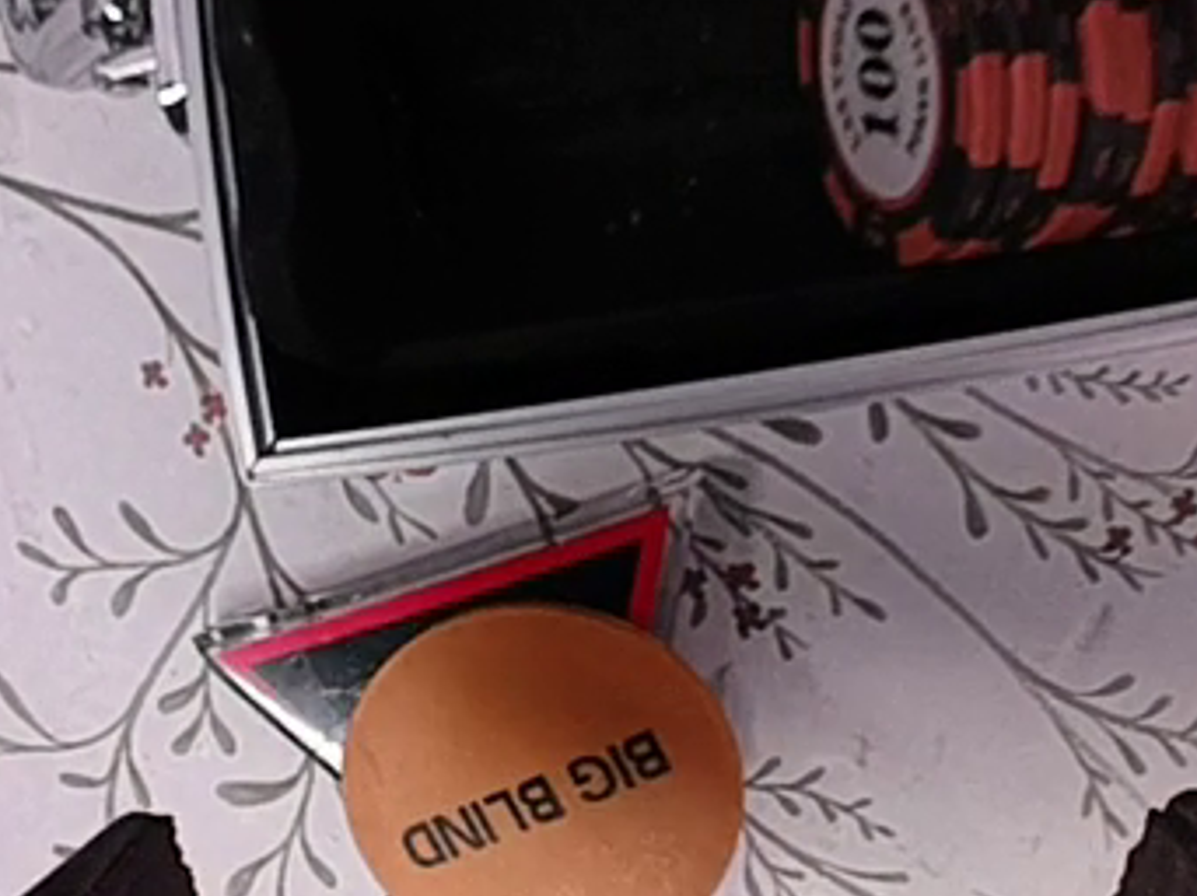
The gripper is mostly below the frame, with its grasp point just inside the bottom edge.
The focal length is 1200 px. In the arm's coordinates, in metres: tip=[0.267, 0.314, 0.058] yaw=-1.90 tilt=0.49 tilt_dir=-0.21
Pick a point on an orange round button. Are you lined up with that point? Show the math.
Orange round button: pixel (544, 768)
Spot straight below the gripper: (679, 746)
Error right in the picture ≈ -0.015 m
Error up in the picture ≈ -0.003 m
Picture right, in the arm's axes = (cos(yaw), sin(yaw)) = (cos(-1.90), sin(-1.90)) = (-0.323, -0.946)
Picture up, in the arm's axes = (-sin(yaw), cos(yaw)) = (0.946, -0.323)
Move = error right × picture right + error up × picture up = -0.015 × (-0.323, -0.946) + (-0.003) × (0.946, -0.323) = (0.002, 0.015) m
Target = tip + move = (0.267, 0.314) + (0.002, 0.015) = (0.269, 0.329) m
Length of the move = √(0.002² + 0.015²) = 0.015 m
Lined up (within 0.02 m)? 0.015 < 0.02, so yes
